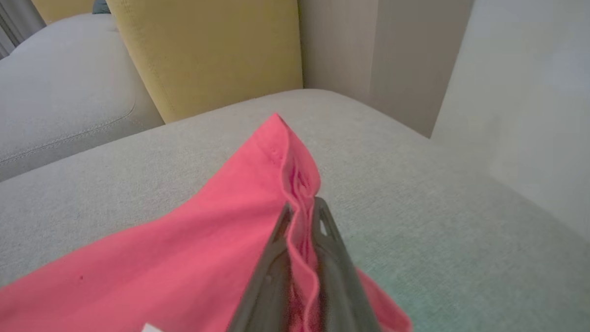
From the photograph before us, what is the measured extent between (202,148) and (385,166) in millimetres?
194

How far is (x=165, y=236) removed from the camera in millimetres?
140

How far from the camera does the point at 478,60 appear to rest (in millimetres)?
475

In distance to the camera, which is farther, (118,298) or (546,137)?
(546,137)

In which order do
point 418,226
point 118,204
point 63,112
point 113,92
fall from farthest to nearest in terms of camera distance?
1. point 113,92
2. point 63,112
3. point 118,204
4. point 418,226

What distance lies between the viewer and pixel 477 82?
1.610 ft

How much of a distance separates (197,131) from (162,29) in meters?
0.199

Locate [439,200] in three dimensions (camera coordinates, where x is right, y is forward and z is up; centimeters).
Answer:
(11.9, 19.2, -2.8)

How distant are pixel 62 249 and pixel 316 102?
0.317 m

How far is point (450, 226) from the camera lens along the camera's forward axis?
17.2 centimetres

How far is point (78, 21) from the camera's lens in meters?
1.498

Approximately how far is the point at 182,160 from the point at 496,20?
0.569 meters

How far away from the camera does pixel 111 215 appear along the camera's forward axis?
0.201m

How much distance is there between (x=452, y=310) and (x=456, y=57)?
551mm

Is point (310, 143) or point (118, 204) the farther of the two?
point (310, 143)

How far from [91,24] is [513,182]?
6.384 feet

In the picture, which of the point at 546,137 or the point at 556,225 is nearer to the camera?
the point at 556,225

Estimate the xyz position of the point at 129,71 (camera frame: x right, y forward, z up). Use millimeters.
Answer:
(-432, 653, 246)

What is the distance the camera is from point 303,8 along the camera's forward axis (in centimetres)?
48.5

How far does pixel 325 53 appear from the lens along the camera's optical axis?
1.601 feet

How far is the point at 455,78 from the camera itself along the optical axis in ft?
1.728

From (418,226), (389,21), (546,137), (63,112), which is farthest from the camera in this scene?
(63,112)

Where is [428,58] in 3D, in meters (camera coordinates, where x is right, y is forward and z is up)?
(0.253, 0.463, 0.205)
